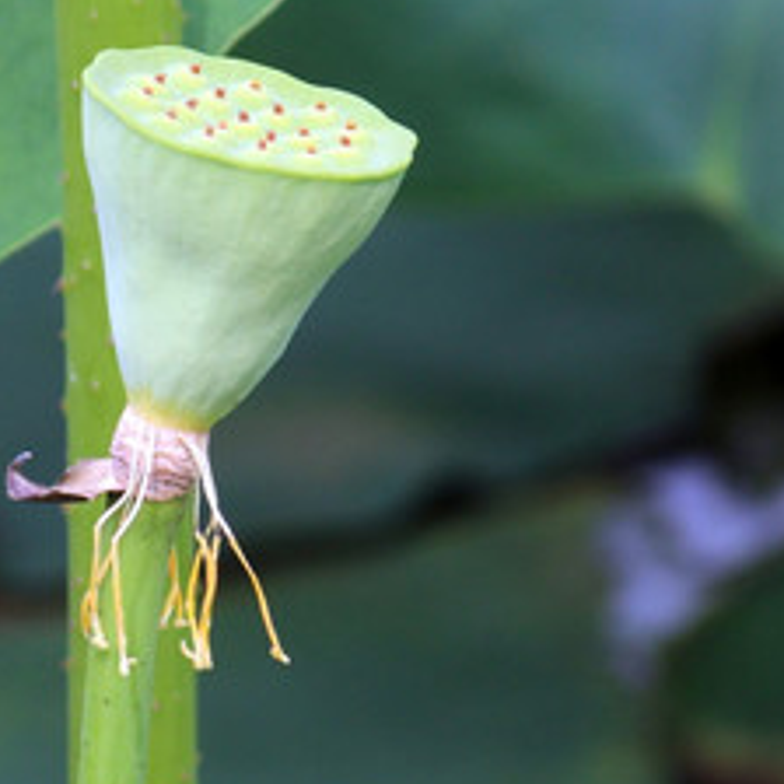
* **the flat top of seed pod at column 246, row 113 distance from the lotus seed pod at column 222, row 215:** 3 centimeters.
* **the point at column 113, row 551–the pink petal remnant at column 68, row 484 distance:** 2 centimeters.
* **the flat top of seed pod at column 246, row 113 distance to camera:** 64 centimeters.
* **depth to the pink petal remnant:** 65 centimeters.
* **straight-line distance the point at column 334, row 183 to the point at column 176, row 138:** 3 centimeters.
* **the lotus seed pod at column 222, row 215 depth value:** 62 centimeters.
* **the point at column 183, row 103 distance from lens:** 63 centimeters.
